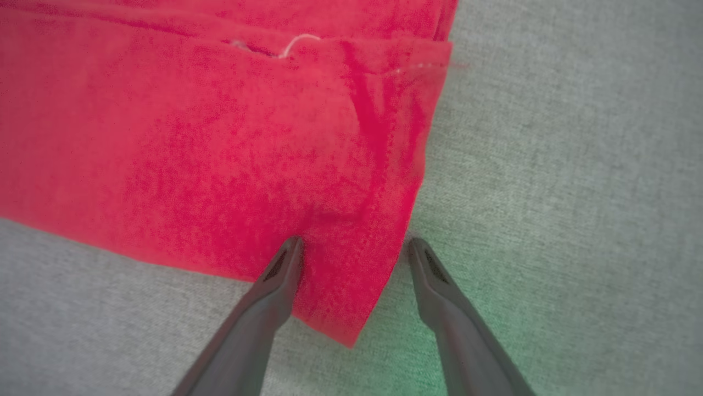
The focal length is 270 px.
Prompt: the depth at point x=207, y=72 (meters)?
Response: 0.10 m

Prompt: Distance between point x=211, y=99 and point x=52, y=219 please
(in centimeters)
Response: 8 cm

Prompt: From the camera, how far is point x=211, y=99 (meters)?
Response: 0.10 m

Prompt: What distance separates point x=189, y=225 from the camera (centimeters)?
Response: 10 cm

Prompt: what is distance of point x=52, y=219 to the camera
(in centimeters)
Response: 10 cm

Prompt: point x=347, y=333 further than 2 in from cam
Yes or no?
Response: yes

